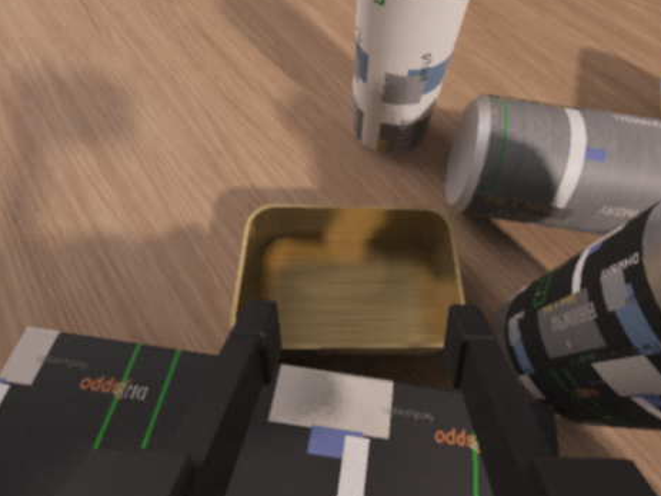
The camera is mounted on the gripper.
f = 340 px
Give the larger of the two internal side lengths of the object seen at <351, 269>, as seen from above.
96 mm
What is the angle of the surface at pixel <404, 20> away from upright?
0°
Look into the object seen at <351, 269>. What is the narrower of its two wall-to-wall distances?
64 mm
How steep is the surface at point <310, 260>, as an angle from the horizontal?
0°
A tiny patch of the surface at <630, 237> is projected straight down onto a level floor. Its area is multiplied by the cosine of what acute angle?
89°
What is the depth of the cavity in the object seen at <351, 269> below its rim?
34 mm
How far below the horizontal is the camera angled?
65°
